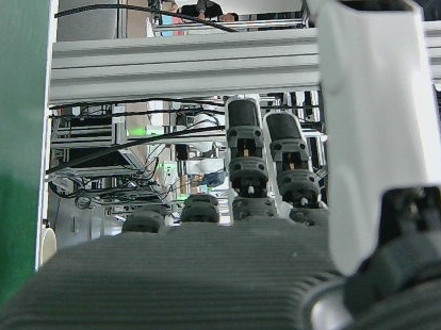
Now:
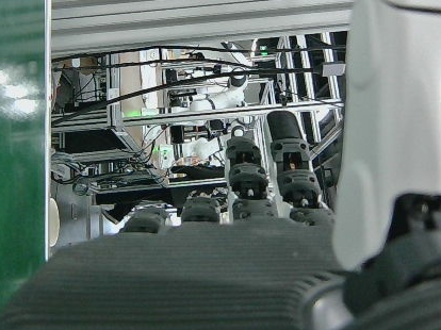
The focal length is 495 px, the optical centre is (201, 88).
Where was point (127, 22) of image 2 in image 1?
[128, 74]
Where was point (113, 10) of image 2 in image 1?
[114, 61]
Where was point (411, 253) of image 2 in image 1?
on the gripper
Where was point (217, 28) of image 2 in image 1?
[218, 83]
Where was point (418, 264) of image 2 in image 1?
on the gripper
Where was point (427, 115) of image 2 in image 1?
moved
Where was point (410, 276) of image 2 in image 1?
on the gripper
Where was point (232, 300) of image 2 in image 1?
on the gripper
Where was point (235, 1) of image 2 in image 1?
[236, 57]
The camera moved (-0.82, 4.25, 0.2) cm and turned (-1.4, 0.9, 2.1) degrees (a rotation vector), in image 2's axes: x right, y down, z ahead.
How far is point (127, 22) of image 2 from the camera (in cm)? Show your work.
Match in image 1: (128, 74)
Lens distortion: small
Without the rotation = (128, 74) rotated by (1.4, -0.9, -2.1) degrees = (119, 65)
Shift in y = 65 − 22 = 43 px
Pixels from centre = 65 − 88 = -23 px
Depth = (focal length × move down − pixels from centre × move ahead) / shift = (495 × 4.25 − (-23) × 0.2) / 43 = (2103.75 − (-4.6)) / 43 = 2108.35 / 43 = 49.0 cm
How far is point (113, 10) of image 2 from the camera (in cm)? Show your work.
Match in image 1: (114, 61)
Lens distortion: small
Without the rotation = (114, 61) rotated by (1.4, -0.9, -2.1) degrees = (105, 52)
Shift in y = 52 − 10 = 42 px
Pixels from centre = 52 − 88 = -36 px
Depth = (focal length × move down − pixels from centre × move ahead) / shift = (495 × 4.25 − (-36) × 0.2) / 42 = (2103.75 − (-7.2)) / 42 = 2110.95 / 42 = 50.3 cm
